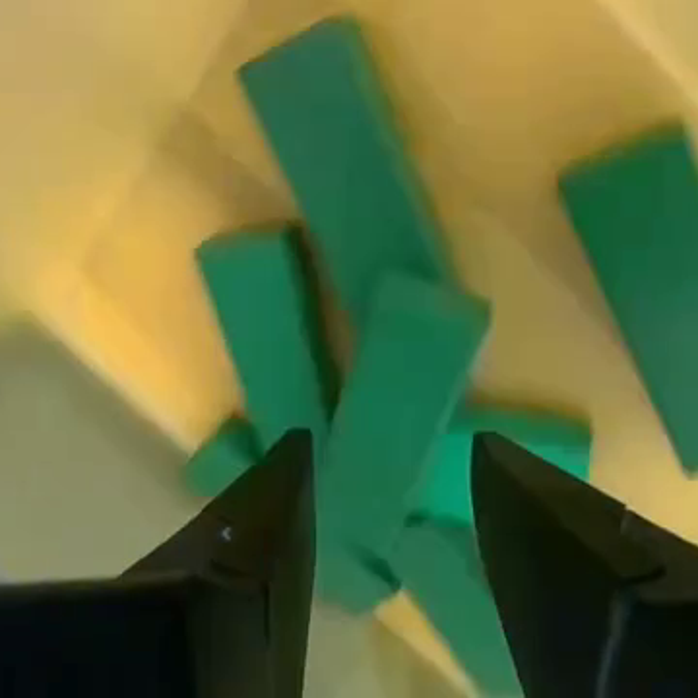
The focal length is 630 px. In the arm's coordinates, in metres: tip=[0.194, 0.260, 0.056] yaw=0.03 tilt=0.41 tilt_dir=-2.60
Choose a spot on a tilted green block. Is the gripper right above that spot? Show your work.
Tilted green block: at (390, 417)
Going straight down, the gripper lands at: (454, 368)
Offset right in the picture: about -0.013 m
Offset up in the picture: about -0.016 m
Picture right, in the arm's axes = (cos(yaw), sin(yaw)) = (cos(0.03), sin(0.03)) = (1.000, 0.030)
Picture up, in the arm's axes = (-sin(yaw), cos(yaw)) = (-0.030, 1.000)
Move = offset right * picture right + offset up * picture up = -0.013 * (1.000, 0.030) + (-0.016) * (-0.030, 1.000) = (-0.013, -0.016) m
New position = tip + move = (0.194, 0.260) + (-0.013, -0.016) = (0.181, 0.244) m
Length of the move = sqrt((-0.013)^2 + (-0.016)^2) = 0.021 m
Lined up (within 0.02 m)? 0.021 >= 0.02, so no
